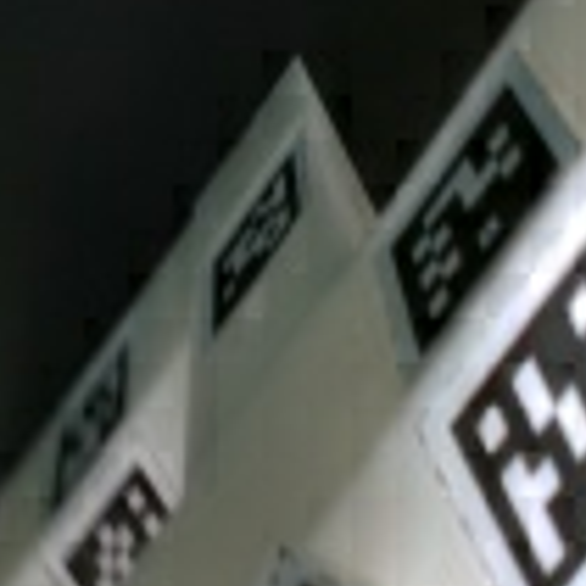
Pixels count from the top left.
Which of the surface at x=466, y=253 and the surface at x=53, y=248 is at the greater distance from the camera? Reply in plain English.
Looks like the surface at x=53, y=248.

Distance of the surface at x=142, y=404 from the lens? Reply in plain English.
Roughly 0.171 m from the viewpoint.

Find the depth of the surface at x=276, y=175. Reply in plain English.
About 0.167 m from the camera.

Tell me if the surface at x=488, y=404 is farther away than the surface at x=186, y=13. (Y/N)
N.

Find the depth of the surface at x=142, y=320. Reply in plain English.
0.191 m from the camera.

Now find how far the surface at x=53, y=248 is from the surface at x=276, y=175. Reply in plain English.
Approximately 0.058 m.

